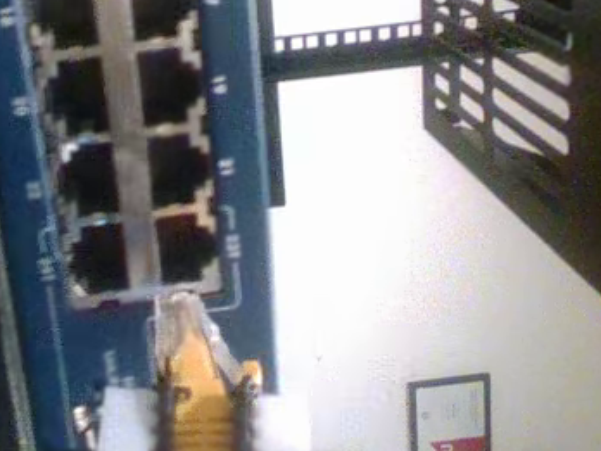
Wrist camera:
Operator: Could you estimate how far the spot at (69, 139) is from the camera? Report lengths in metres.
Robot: about 0.166 m
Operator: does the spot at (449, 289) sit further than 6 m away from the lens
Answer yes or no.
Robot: no
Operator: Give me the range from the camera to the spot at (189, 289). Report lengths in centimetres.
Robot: about 18.0 cm
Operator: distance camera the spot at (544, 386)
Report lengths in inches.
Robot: about 125.2 in
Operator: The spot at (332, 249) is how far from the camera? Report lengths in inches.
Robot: about 119.8 in
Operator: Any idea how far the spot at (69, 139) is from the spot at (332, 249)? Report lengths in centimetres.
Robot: about 288.0 cm
